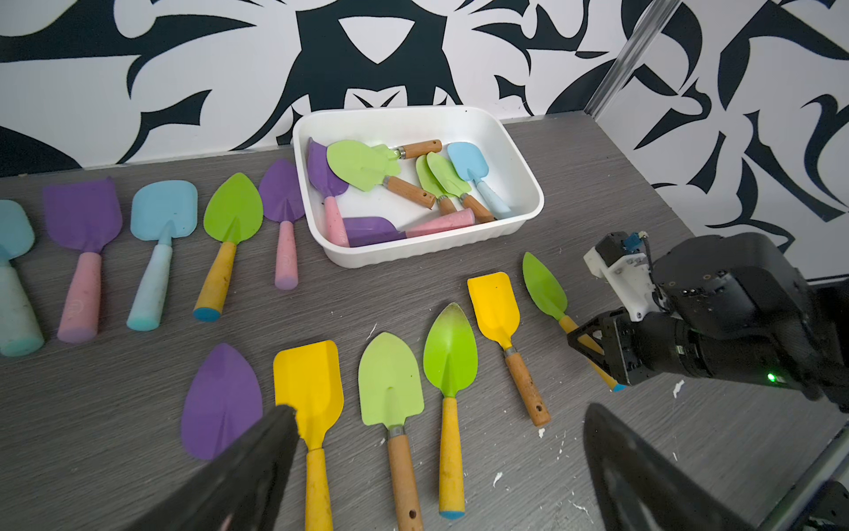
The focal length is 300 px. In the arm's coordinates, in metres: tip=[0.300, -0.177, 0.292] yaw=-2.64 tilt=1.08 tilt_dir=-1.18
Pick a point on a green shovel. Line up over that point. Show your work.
Green shovel: at (544, 287)
Where the gripper would land: (382, 459)
Gap right in the image ≈ 0.226 m
Gap up in the image ≈ 0.207 m
Image right, in the arm's axes = (cos(yaw), sin(yaw)) = (cos(-2.64), sin(-2.64)) = (-0.877, -0.481)
Image up, in the arm's axes = (-sin(yaw), cos(yaw)) = (0.481, -0.877)
Move = gap right × image right + gap up × image up = 0.226 × (-0.877, -0.481) + 0.207 × (0.481, -0.877) = (-0.099, -0.290) m
Goal = tip + move = (0.300, -0.177) + (-0.099, -0.290) = (0.201, -0.467) m
Distance to move = √((-0.099)² + (-0.290)²) = 0.306 m
Already lined up (within 0.02 m)? 0.306 ≥ 0.02, so no
